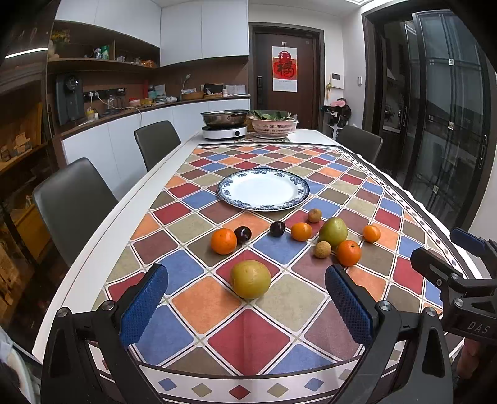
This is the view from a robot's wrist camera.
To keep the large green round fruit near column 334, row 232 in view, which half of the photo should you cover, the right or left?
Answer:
left
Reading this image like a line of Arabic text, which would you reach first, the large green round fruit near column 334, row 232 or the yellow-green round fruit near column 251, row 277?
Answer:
the large green round fruit
